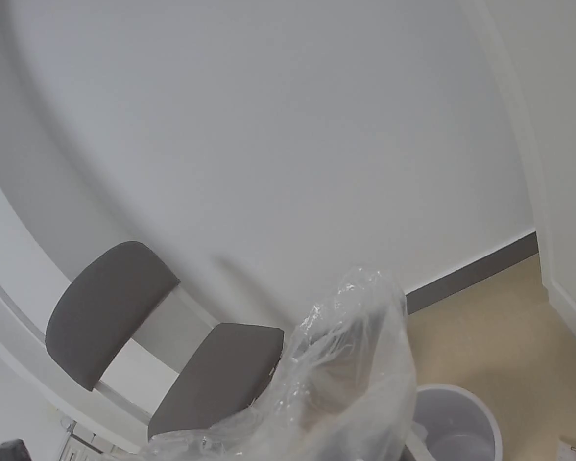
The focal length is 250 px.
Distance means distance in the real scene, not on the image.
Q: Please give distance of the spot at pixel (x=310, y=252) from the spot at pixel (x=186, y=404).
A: Approx. 20.5 inches.
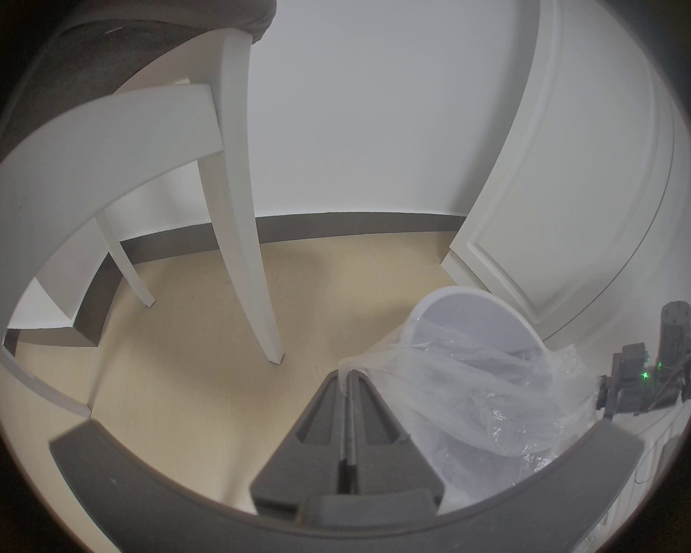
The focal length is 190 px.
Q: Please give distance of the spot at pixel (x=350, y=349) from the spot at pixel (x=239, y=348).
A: Approx. 9.0 inches.
